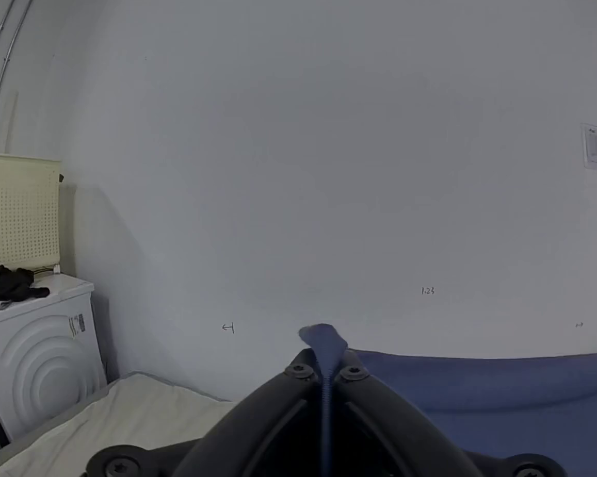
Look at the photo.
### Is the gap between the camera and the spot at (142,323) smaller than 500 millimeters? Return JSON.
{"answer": false}

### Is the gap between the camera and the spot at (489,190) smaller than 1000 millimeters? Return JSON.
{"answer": true}

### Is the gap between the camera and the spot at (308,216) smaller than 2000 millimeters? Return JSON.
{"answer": true}

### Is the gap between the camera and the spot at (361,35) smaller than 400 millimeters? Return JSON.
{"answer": false}

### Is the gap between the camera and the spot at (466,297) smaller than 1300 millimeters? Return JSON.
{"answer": true}

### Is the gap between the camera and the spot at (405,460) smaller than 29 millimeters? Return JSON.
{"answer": false}

